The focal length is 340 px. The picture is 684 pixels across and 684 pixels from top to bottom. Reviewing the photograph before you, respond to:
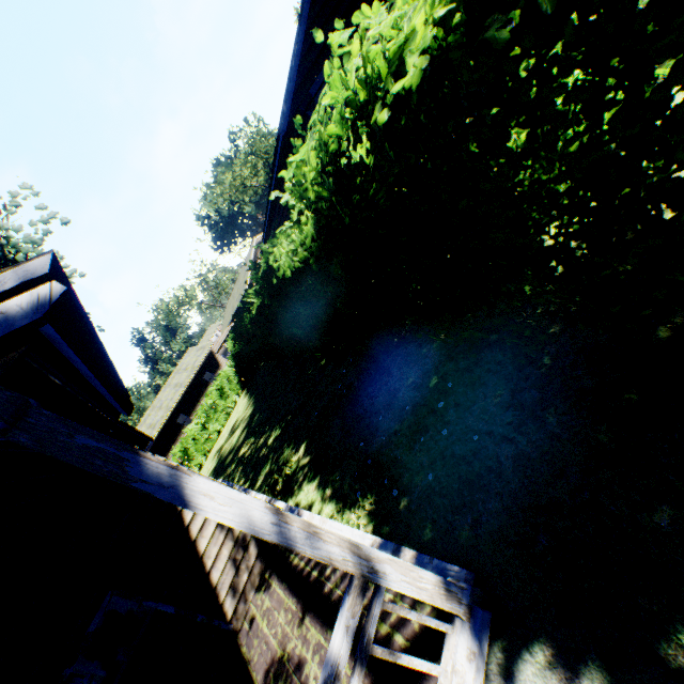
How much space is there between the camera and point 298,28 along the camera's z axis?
9078 millimetres

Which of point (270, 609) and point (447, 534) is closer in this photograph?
point (447, 534)

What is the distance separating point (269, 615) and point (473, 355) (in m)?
5.09

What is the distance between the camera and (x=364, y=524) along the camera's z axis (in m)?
4.61

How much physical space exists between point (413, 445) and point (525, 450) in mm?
1707

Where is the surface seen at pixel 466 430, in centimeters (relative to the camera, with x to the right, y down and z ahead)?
(142, 101, 391)

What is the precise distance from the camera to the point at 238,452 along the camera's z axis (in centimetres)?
1561

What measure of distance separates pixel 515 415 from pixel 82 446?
11.6 ft

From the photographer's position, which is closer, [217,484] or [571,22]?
[571,22]

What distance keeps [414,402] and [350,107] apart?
4.03 metres

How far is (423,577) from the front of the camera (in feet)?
8.30

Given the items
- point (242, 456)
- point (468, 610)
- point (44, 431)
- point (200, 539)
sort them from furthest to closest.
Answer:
1. point (242, 456)
2. point (200, 539)
3. point (468, 610)
4. point (44, 431)

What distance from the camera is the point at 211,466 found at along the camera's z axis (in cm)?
2144

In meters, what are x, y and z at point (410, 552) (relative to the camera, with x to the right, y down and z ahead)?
(0.69, 2.10, 3.42)

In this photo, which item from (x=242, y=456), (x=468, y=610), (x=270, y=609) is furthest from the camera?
(x=242, y=456)

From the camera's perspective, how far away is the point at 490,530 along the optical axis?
3025 millimetres

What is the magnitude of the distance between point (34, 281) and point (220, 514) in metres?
1.56

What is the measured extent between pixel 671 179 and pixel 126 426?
51.4 ft

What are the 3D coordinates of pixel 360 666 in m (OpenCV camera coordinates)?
(0.12, 2.11, 2.22)

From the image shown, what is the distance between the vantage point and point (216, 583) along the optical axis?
6.08m

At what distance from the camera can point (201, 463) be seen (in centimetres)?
2509

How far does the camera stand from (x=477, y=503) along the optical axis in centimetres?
328

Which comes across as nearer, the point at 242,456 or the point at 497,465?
the point at 497,465
